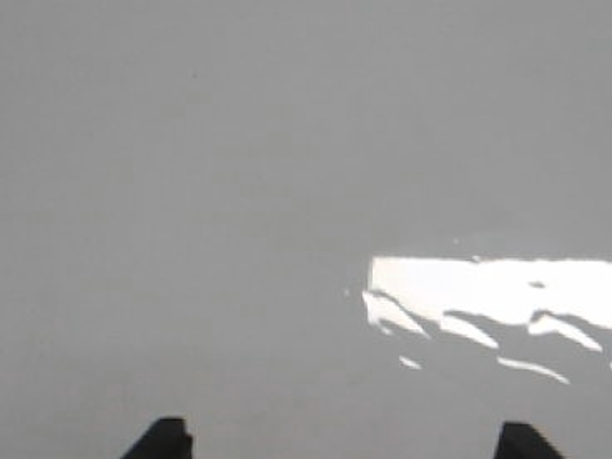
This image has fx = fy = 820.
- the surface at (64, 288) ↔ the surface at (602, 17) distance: 19.2 centimetres.
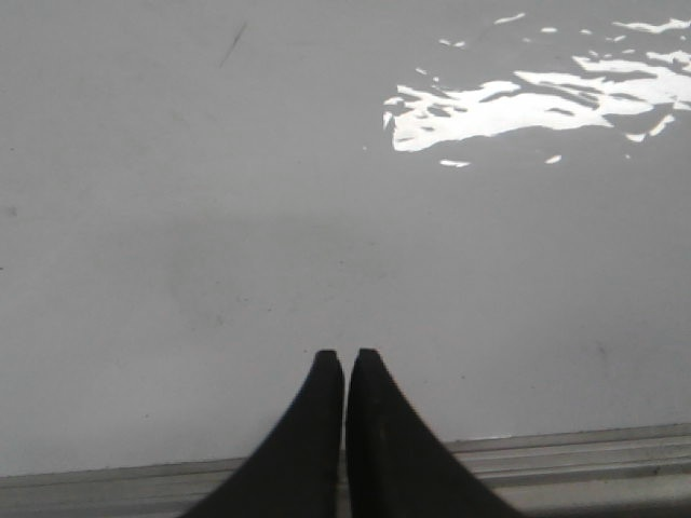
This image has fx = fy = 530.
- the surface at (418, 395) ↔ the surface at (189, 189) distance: 9.4 centimetres.
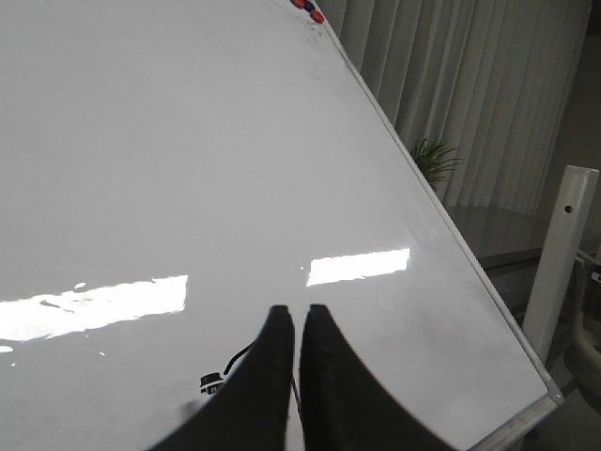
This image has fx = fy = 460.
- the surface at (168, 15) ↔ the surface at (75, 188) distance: 29.0 centimetres.
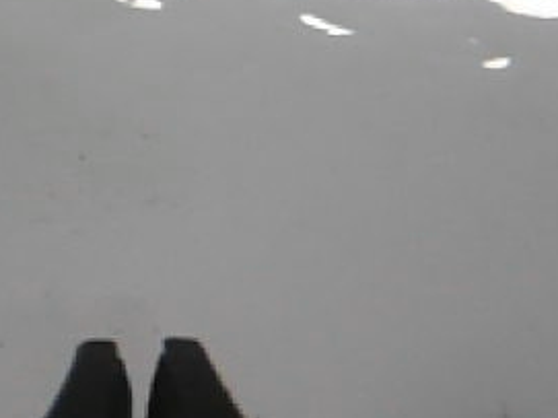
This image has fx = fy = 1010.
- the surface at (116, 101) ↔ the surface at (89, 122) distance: 0.5 centimetres.
